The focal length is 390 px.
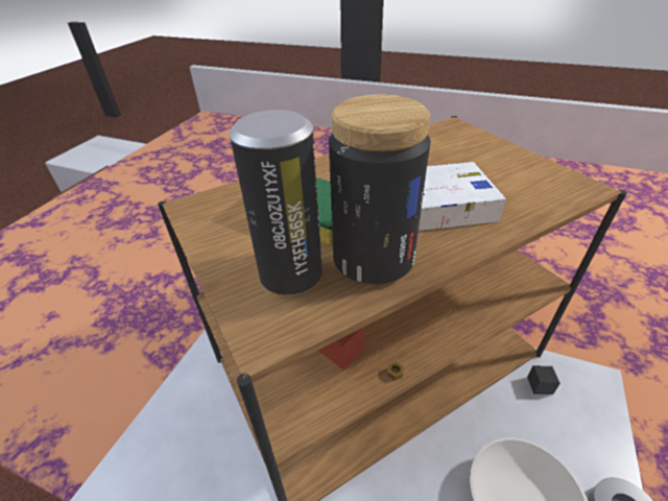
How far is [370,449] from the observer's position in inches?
19.72

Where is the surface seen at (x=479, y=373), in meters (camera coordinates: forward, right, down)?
(0.579, 0.214, 0.181)

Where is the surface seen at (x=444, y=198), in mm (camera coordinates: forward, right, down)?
(370, 104, -49)

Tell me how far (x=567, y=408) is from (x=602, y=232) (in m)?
0.257

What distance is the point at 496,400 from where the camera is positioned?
1.820ft

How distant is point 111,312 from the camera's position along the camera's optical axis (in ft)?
2.304

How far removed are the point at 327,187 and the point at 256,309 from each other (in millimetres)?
152

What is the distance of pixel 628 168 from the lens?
1.036m

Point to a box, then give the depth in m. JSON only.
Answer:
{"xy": [459, 197], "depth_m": 0.370}

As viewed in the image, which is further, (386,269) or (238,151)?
(386,269)

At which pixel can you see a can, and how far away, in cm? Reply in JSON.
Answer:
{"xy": [280, 197], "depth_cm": 25.3}

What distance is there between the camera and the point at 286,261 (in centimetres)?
28.8

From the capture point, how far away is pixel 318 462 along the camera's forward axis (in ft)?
1.608

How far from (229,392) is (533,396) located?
1.435 feet

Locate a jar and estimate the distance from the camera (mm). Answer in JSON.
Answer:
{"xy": [377, 185], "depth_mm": 257}

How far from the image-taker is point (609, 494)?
0.445 meters

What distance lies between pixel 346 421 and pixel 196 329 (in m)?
0.377

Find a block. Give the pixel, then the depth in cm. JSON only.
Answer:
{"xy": [543, 380], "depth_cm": 54.2}

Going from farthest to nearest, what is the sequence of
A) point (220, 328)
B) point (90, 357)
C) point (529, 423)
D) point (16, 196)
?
point (16, 196)
point (90, 357)
point (529, 423)
point (220, 328)

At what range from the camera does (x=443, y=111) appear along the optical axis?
1.126 meters

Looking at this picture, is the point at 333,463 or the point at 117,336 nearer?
the point at 333,463
